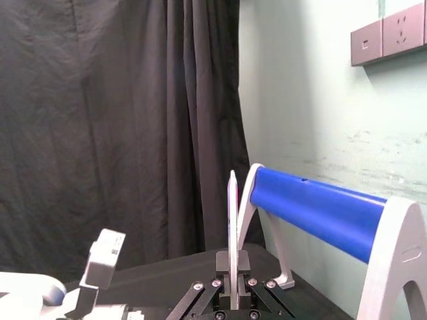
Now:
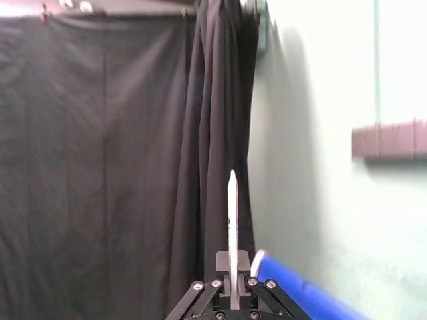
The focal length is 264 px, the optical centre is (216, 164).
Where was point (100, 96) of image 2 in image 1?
[70, 33]
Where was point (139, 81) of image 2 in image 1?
[111, 11]
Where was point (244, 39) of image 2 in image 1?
out of view
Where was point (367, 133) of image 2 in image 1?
[368, 31]
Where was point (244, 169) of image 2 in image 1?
[235, 99]
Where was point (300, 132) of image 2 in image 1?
[294, 52]
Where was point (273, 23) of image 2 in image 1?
out of view
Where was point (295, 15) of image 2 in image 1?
out of view
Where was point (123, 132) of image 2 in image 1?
[102, 72]
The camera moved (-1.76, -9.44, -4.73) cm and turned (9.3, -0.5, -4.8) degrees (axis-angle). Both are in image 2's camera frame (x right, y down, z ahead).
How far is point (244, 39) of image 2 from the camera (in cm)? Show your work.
In image 1: out of view, so can't triangulate
Estimated depth ≈ 111.2 cm
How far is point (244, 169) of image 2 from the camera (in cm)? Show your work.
In image 1: (235, 99)
Lens distortion: small
Corrected for the turn = (235, 99) rotated by (-9.3, 0.5, 4.8) degrees = (240, 145)
Parallax in y = 145 - 169 = -24 px
Pixels from centre = 145 - 164 = -19 px
Depth = (focal length × move down - pixels from centre × move ahead) / parallax = (264 × (-9.44) - (-19) × (-4.73)) / (-24) = (-2492.16 - 89.87) / (-24) = -2582.03 / (-24) = 107.6 cm
